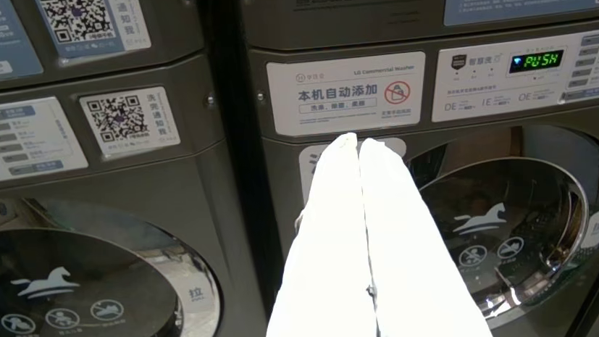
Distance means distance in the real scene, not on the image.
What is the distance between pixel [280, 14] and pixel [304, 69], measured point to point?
7.0 cm
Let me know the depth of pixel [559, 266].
88.3 cm
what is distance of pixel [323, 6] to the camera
51.4 cm
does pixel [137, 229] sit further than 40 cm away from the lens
yes
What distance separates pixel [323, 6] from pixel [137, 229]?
41.7 cm
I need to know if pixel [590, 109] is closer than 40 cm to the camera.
no
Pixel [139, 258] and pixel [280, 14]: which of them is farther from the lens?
pixel [139, 258]
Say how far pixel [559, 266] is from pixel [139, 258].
76.2 cm
